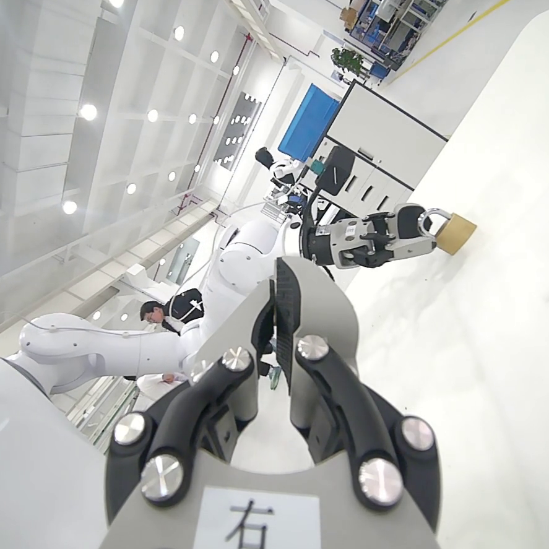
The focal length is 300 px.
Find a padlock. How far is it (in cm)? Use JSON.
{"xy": [453, 234], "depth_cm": 35.6}
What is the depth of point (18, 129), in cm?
335.2
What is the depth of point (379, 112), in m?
1.641
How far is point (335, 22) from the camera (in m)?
5.030
